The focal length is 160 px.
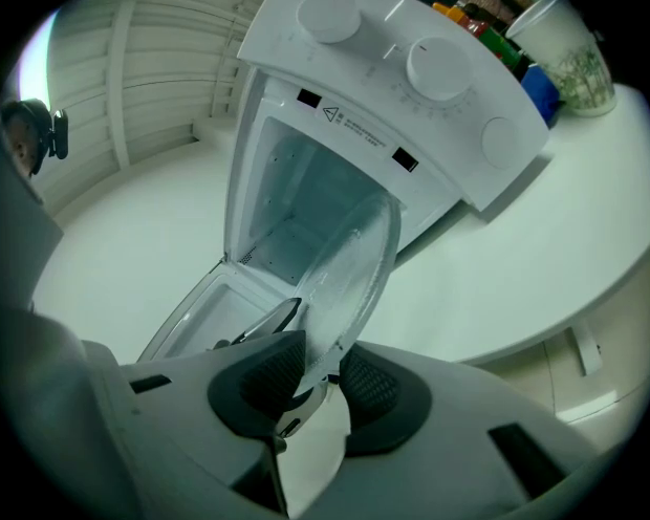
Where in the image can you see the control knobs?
[438,66]

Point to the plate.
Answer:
(349,269)

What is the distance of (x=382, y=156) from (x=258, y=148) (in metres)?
0.14

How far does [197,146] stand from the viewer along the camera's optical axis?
1274 millimetres

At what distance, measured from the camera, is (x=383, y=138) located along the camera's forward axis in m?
0.11

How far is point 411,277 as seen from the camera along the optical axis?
16.8cm

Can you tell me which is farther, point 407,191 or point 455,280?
point 407,191

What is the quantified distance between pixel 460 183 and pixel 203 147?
7.311ft

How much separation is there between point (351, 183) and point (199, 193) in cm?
121.4

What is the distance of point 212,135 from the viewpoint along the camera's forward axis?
4.385ft

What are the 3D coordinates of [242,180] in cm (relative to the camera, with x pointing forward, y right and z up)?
(18.7, -11.1, 10.7)

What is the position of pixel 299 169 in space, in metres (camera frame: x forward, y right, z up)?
(0.366, -0.065, 0.229)

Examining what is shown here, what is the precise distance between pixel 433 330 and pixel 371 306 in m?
0.06

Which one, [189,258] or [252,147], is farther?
[189,258]

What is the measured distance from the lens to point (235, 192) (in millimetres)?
203

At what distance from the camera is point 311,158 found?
360 millimetres

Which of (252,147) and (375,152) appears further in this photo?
(252,147)

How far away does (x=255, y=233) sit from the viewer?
34.8cm

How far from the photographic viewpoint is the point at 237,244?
281mm
